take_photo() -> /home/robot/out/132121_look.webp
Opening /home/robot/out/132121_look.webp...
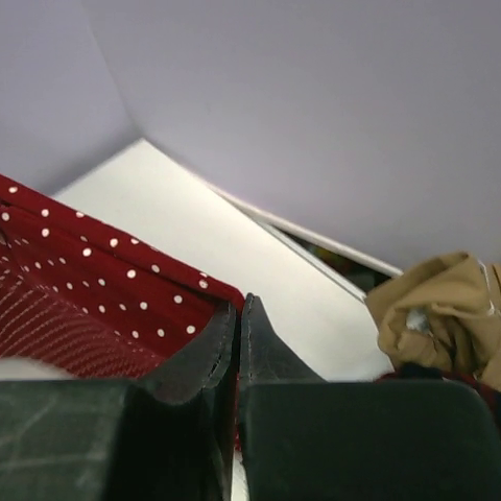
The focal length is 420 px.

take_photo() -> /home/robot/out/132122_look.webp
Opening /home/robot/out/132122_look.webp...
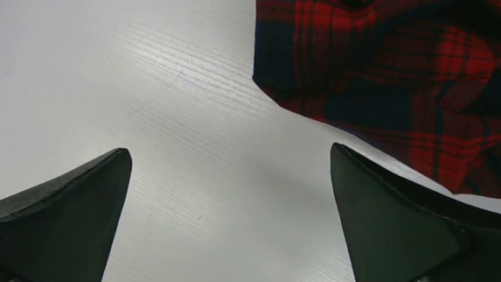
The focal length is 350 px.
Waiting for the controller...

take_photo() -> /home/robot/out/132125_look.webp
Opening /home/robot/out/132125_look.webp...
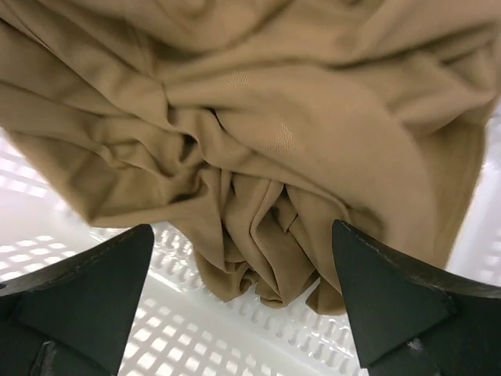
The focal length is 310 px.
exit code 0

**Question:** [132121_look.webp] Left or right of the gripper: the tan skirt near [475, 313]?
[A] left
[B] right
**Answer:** [B] right

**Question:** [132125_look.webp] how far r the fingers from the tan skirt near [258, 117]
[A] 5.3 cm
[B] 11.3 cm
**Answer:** [A] 5.3 cm

